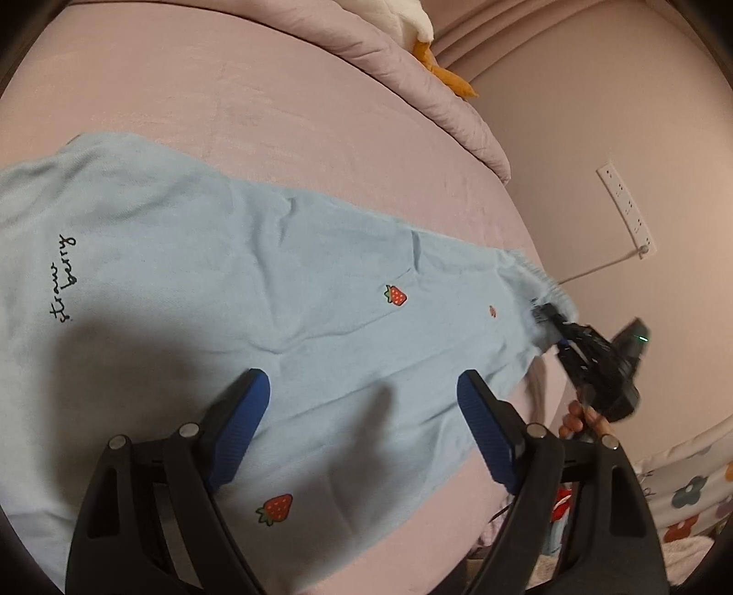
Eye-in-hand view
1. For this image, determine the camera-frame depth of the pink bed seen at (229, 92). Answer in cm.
13.8 cm
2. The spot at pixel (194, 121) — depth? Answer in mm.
112 mm
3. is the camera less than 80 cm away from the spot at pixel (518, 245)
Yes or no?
yes
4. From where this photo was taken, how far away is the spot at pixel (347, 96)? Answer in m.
0.248 m
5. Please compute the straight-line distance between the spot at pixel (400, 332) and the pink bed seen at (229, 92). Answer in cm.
20.0 cm
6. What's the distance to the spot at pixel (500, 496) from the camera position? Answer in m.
0.168 m
